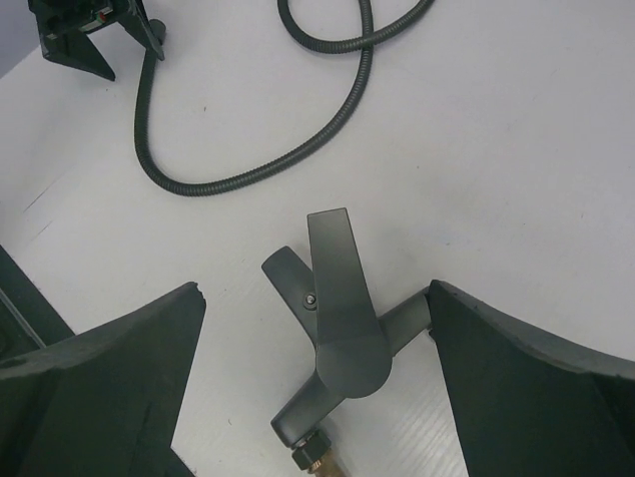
Q1. depth check: the surface at (27, 161) vs the surface at (613, 93), which is farther
A1. The surface at (27, 161)

Q2. How far from the camera would you say the surface at (588, 207) is?
A2. Approximately 35.5 centimeters

Q3. Find the distance between the forked fitting at (344, 320) and the camera.
A3. Approximately 25.1 centimeters

Q4. Do you think the surface at (485, 40) or the surface at (202, 461) is closer to the camera?
A4. The surface at (202, 461)

Q5. How far do you reckon the forked fitting at (344, 320) is from the surface at (559, 140)?
A5. Approximately 29.8 centimeters

Q6. Which sits further from the lens, the surface at (443, 46) or the surface at (559, 140)?
A6. The surface at (443, 46)

